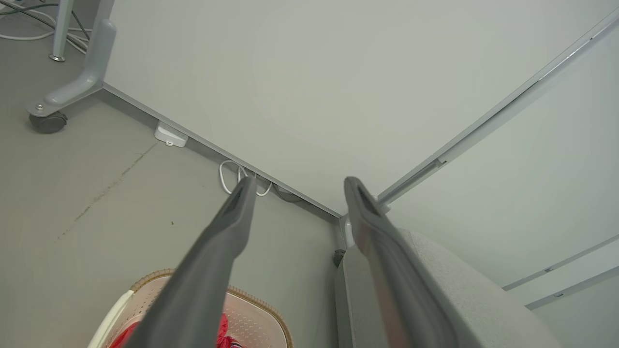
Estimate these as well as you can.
Input: Depth of the surface at (x=74, y=36) from the viewer? Round it.
Output: approximately 73 cm
Input: Estimate, in the real 3D scene, the distance from the surface at (x=74, y=36) to the surface at (x=527, y=238). Round it.
Output: approximately 199 cm
Input: checking depth order, the surface at (x=187, y=144) or the surface at (x=527, y=238) nearer the camera?
Output: the surface at (x=187, y=144)
Input: Assess if the surface at (x=557, y=219) is at a larger distance from the camera than the surface at (x=513, y=14).
Output: yep
Input: Tell me how far it is between the surface at (x=292, y=62) and the surface at (x=513, y=14). Round it.
Output: approximately 55 cm
Input: What's the distance between the surface at (x=274, y=278) and the surface at (x=187, y=144)? Round it.
Output: approximately 51 cm
Input: Let me know whether the surface at (x=292, y=62) is farther from the camera than 100 cm.
Output: nope
